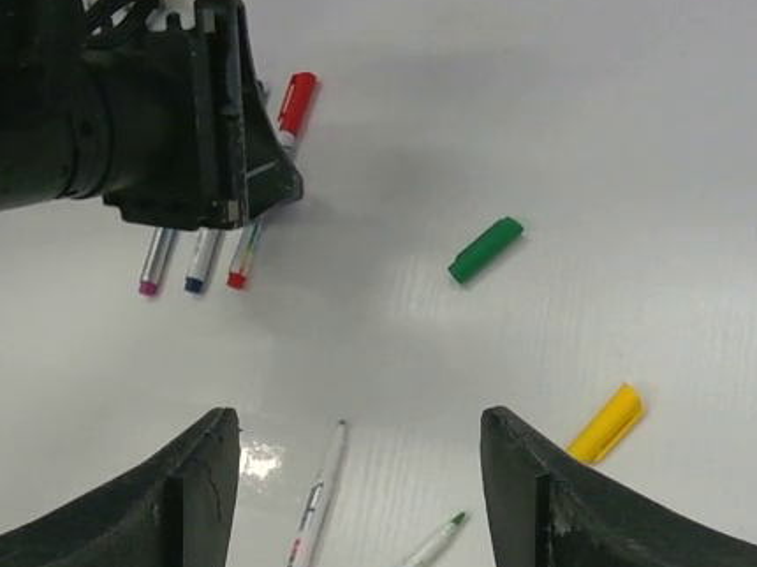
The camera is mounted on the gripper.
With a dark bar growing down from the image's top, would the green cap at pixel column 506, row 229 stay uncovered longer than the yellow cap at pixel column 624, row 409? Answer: no
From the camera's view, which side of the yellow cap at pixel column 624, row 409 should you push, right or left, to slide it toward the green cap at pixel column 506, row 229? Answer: right
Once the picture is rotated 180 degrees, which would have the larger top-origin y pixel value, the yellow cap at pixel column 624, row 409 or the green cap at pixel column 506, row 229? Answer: the green cap
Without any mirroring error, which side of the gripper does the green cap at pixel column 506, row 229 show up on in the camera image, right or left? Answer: right
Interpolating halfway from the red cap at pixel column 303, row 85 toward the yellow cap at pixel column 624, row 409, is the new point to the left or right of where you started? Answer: right
